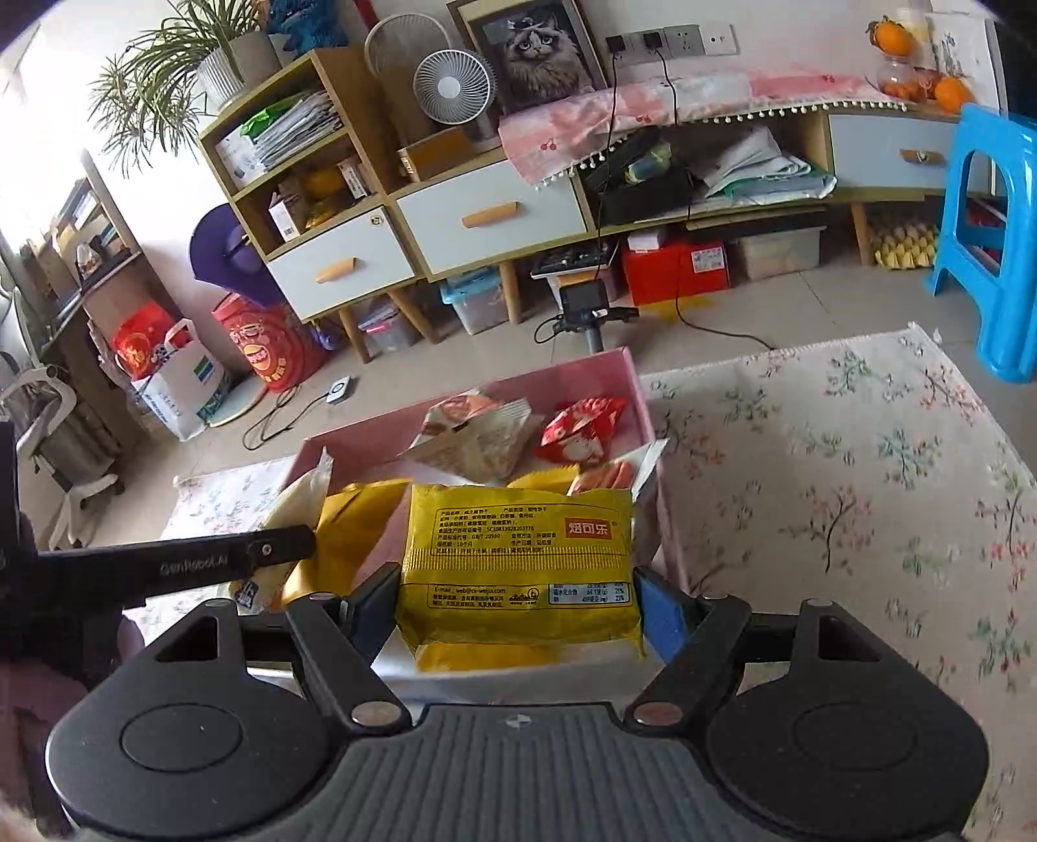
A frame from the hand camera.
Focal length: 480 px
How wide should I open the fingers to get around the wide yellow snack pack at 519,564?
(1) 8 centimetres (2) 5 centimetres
2
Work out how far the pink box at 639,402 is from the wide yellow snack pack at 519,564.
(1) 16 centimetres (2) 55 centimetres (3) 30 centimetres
1
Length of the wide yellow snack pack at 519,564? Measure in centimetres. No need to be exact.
6 centimetres.
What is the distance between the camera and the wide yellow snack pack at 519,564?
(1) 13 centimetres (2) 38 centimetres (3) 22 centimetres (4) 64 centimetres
1
